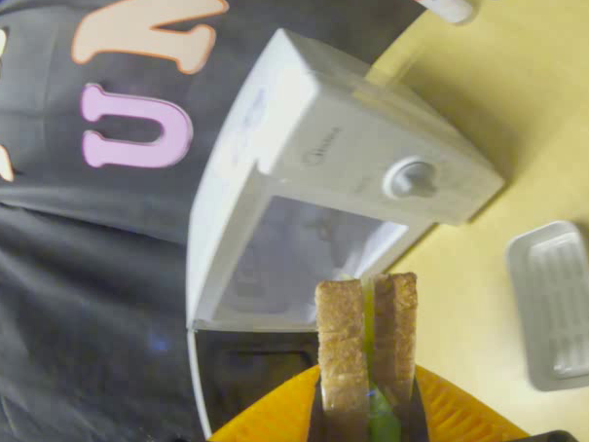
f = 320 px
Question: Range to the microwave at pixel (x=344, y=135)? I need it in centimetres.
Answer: 21.2 centimetres

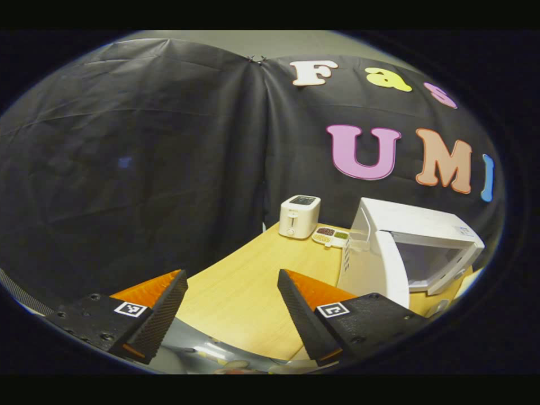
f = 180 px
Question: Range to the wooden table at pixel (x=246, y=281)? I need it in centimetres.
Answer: 39.8 centimetres

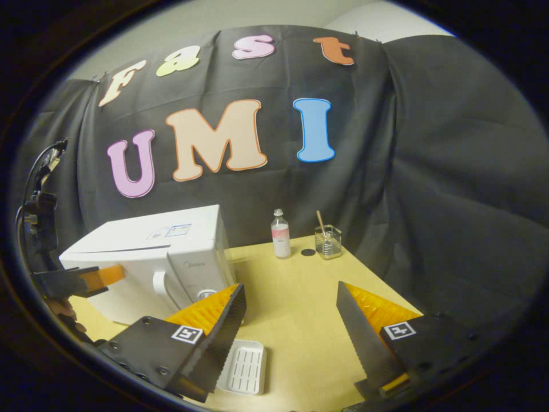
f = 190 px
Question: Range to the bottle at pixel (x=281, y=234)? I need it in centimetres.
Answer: 60.1 centimetres

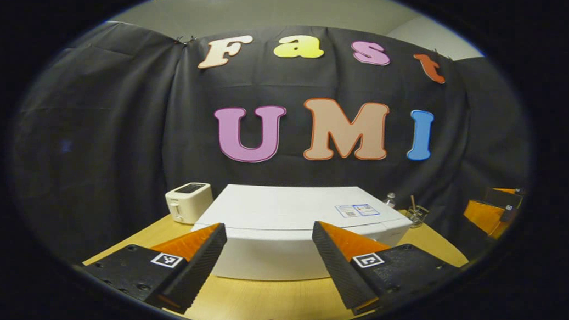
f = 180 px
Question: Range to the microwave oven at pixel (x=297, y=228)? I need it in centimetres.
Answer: 26.6 centimetres

